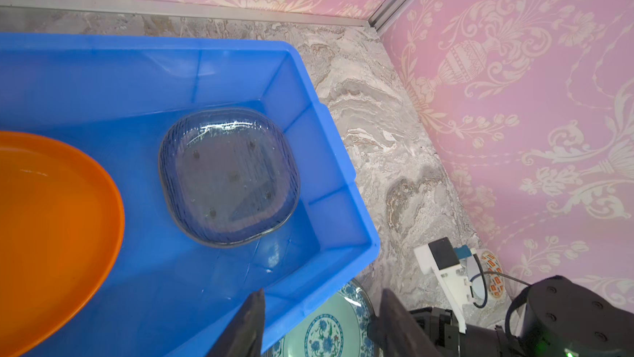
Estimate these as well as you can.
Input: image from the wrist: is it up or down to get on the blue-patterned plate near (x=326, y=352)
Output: Down
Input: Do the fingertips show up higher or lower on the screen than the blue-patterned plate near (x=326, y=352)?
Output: Higher
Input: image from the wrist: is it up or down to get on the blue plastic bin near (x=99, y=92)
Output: Up
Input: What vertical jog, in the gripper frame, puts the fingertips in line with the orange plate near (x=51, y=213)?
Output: Down by 29mm
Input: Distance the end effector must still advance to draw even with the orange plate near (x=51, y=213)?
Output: 93mm
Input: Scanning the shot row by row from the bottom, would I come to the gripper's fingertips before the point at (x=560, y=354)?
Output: No
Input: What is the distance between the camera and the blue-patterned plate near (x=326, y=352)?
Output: 287mm
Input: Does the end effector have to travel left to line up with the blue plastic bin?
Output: Yes
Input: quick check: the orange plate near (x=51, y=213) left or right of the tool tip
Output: Left
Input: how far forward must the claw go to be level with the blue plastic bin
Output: 153mm
